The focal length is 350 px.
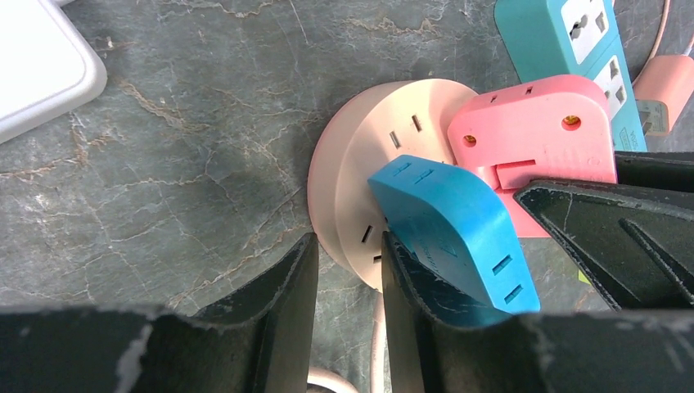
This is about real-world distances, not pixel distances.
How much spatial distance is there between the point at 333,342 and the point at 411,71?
0.144 m

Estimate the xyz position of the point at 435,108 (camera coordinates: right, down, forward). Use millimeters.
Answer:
(35, -38, 149)

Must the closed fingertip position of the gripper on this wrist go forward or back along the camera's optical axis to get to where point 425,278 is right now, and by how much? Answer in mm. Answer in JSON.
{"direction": "back", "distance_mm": 53}

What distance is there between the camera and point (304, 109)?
0.153m

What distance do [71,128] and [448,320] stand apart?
5.14 inches

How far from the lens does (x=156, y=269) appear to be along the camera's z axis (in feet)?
0.450

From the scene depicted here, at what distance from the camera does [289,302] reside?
81 millimetres

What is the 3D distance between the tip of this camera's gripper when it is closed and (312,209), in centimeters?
2.2

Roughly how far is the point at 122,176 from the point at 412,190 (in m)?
0.102

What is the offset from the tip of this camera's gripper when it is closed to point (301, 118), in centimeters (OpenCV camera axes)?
(-2.0, -5.3, 0.4)

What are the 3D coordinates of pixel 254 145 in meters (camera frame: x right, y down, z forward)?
(-0.040, -0.022, 0.146)

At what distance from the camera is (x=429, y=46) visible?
178mm

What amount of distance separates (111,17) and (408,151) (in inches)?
4.52

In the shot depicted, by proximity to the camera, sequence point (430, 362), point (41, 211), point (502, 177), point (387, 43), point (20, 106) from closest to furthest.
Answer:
point (430, 362), point (20, 106), point (41, 211), point (502, 177), point (387, 43)

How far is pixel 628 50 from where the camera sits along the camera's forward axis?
0.265 m

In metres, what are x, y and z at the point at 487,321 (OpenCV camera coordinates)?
(0.026, 0.024, 0.067)

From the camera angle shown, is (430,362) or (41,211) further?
(41,211)

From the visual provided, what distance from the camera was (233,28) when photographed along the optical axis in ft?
0.438

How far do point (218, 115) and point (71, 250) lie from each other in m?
0.070

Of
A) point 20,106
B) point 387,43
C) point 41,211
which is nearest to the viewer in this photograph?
point 20,106

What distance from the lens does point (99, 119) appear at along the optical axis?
0.391 feet

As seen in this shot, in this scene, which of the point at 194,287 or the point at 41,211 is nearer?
the point at 41,211

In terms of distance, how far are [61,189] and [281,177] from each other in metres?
0.076

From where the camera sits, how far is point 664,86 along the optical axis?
0.823ft

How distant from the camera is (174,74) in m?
0.127

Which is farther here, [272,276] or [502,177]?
[502,177]

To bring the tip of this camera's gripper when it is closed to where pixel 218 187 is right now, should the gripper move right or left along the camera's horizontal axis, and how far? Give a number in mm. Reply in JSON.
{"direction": "left", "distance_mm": 52}
